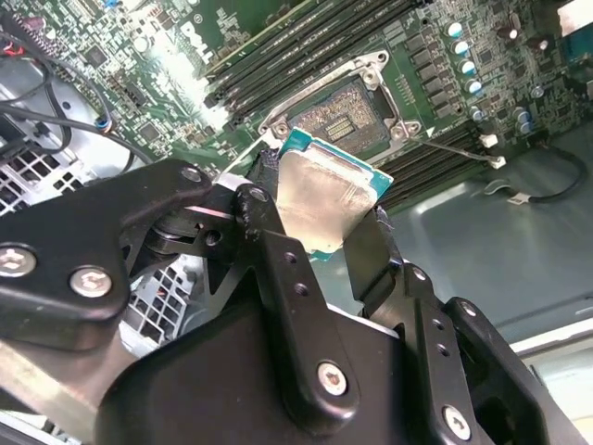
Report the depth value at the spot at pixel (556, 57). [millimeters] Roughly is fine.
Its depth is about 238 millimetres.
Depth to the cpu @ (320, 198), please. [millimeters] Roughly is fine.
Around 147 millimetres.
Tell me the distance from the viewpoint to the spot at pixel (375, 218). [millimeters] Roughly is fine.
Close to 146 millimetres.
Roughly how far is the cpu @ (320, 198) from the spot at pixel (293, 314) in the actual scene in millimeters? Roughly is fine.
Just about 82 millimetres.
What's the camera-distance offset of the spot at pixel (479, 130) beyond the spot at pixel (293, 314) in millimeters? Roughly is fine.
The spot at pixel (479, 130) is farther by 183 millimetres.
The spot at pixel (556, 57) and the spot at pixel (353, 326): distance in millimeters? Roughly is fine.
Best guess: 256 millimetres.
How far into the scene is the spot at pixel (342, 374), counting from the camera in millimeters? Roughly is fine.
About 65 millimetres.
